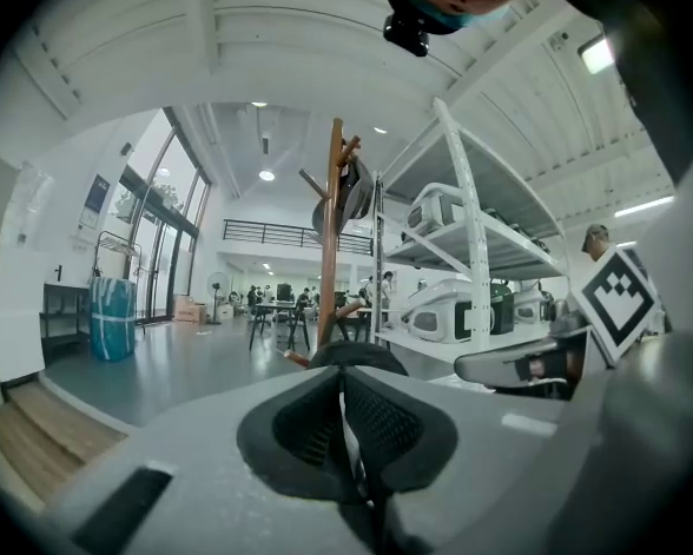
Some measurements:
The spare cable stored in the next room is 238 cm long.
(1) What depth does the camera see pixel (204, 180) at?
Solution: The depth is 14.0 feet.
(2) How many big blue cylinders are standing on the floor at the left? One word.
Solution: One
(3) What's farther from the viewpoint: pixel (182, 259) or pixel (429, 137)?
Solution: Looks like pixel (182, 259).
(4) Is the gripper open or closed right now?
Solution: Closed, or very nearly
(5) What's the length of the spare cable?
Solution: 238 cm
(6) Of pixel (198, 314) and the dark hump at (358, 357), is the latter farther from the camera? Reply YES or NO.
Solution: NO
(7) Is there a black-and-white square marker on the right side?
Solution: Yes, there's a black-and-white square marker on the right.
